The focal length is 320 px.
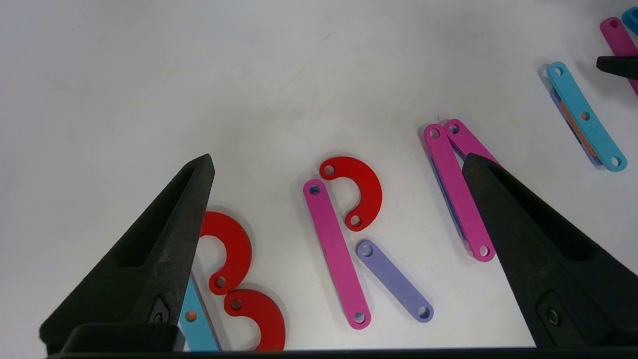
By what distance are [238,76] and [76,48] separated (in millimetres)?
154

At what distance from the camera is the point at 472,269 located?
11.33 inches

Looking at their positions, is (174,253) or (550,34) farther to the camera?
(550,34)

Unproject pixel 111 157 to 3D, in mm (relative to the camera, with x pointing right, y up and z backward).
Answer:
(-182, 17, -283)

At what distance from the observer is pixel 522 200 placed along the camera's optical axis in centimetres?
9.3

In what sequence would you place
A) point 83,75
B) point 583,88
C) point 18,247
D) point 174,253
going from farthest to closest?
point 583,88, point 83,75, point 18,247, point 174,253

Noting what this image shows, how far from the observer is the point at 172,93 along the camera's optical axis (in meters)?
0.296

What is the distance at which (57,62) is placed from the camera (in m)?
0.296

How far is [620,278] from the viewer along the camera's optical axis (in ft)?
0.229

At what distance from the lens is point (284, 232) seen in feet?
0.924

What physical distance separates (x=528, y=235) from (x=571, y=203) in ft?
0.948

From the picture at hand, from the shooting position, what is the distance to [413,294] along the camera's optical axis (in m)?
0.277

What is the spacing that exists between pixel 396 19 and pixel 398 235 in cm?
21.4

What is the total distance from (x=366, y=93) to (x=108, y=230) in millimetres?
260

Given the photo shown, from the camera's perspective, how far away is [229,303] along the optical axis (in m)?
0.263

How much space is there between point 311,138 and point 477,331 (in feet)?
0.740

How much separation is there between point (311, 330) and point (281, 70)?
0.236 meters

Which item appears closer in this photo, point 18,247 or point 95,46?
point 18,247

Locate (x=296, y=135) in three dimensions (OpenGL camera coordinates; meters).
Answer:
(-0.017, 0.038, -0.296)

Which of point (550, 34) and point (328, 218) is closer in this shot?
point (328, 218)

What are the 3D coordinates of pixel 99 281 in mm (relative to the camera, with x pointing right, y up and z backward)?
(-47, -23, -69)

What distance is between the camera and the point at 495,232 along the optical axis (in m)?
0.100

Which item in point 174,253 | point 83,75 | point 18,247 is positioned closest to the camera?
point 174,253
